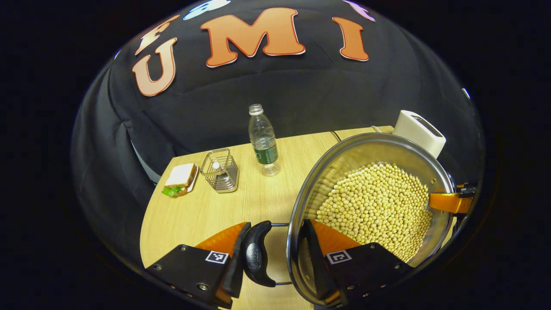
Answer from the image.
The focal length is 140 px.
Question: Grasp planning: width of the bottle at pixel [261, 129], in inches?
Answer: 2.2

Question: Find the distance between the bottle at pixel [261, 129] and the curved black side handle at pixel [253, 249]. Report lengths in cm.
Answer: 25.5

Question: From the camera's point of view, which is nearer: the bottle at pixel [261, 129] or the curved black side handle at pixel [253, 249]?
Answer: curved black side handle

